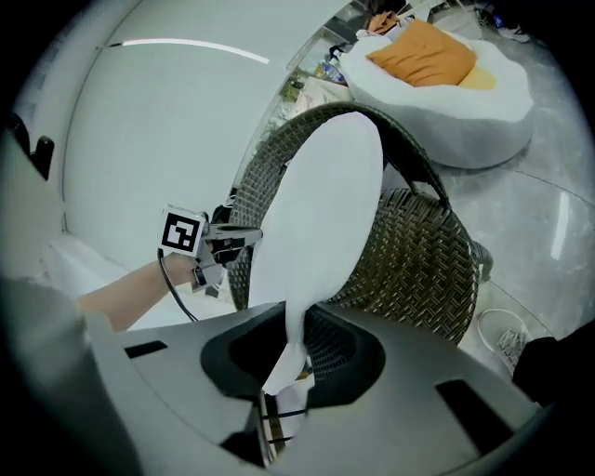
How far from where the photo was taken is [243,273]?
37.6 cm

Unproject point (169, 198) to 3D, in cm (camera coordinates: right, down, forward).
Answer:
(-77.2, -21.7, 66.8)

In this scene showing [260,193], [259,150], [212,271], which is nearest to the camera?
[212,271]

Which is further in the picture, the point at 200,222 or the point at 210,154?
the point at 210,154

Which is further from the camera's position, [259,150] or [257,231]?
[259,150]

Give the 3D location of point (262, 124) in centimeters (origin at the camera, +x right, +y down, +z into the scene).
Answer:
(-19.2, -62.0, 66.0)

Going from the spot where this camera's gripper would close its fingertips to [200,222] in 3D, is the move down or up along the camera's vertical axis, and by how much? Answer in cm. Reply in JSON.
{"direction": "up", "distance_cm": 7.0}

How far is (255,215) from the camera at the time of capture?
0.414 metres

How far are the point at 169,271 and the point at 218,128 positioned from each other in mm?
793

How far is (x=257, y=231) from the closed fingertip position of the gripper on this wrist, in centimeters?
19.4

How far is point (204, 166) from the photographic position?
2.173ft

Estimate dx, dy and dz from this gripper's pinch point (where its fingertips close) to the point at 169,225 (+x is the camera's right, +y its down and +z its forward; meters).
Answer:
(-0.174, -0.065, 0.054)

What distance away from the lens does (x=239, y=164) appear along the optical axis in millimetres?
702

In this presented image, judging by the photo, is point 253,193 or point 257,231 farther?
point 253,193

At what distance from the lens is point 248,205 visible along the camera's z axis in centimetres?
41.1

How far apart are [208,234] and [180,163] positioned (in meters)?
0.771

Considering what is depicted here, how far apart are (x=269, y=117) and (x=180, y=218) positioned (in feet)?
2.693

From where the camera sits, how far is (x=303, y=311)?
94 millimetres

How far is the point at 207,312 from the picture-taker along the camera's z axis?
92.7 centimetres

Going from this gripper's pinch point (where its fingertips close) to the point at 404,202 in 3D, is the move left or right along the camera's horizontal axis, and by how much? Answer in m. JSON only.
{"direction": "right", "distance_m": 0.207}

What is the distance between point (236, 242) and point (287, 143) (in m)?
0.251

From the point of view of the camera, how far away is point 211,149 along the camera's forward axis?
25.01 inches

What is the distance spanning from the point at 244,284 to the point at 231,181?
2.010 feet

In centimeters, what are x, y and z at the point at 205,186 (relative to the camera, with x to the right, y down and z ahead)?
(-52.2, -27.5, 70.4)

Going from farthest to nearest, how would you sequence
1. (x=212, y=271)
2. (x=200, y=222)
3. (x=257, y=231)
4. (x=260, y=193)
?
(x=260, y=193) → (x=257, y=231) → (x=212, y=271) → (x=200, y=222)

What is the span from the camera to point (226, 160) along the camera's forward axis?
0.679 meters

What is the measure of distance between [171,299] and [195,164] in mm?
1020
